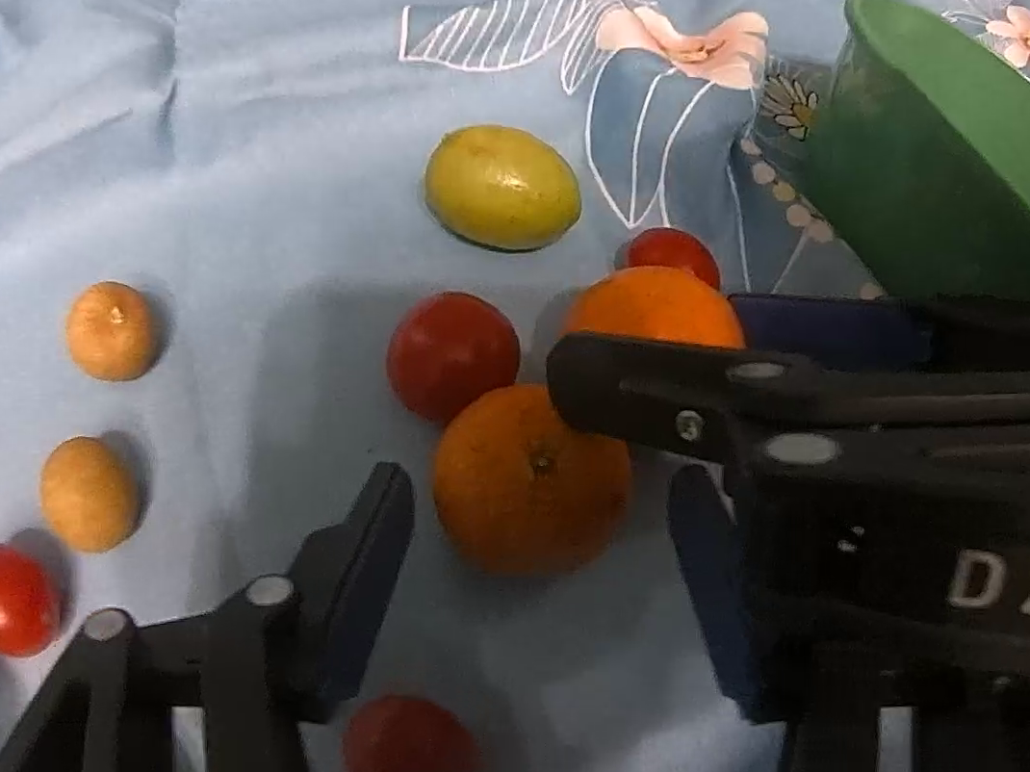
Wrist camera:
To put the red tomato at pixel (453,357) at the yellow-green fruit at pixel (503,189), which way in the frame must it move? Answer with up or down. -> up
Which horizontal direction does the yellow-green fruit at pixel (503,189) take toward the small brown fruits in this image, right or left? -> left
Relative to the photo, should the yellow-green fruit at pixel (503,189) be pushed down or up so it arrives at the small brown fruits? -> down
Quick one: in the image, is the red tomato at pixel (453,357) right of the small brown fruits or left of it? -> right
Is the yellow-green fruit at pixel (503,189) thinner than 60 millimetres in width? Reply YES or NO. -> YES
